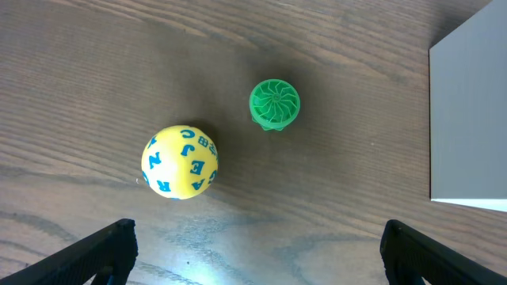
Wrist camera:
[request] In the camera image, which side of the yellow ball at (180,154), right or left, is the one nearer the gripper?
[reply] Right
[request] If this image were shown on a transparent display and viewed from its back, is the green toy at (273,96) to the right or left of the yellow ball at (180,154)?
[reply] Left
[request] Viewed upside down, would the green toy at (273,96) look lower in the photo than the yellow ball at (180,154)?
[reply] Yes
